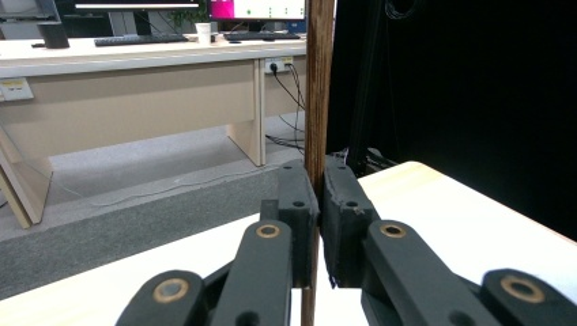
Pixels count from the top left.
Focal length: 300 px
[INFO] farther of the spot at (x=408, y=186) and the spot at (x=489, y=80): The spot at (x=489, y=80).
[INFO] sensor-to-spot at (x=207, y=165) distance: 1.95m.
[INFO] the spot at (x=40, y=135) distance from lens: 1.25m.
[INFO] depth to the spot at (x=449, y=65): 1.20m.
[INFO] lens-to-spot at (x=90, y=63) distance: 1.19m.
